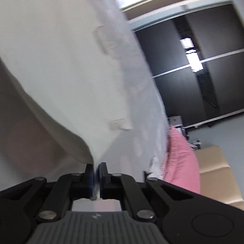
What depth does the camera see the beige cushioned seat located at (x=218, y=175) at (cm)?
approx. 120.1 cm
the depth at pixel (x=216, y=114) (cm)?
approx. 231.4 cm
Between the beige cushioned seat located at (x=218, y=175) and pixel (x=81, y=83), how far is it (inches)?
approx. 53.5 in
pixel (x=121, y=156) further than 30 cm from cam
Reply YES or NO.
YES
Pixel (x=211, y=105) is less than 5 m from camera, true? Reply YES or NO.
YES
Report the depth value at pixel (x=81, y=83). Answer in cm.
approx. 34.3 cm
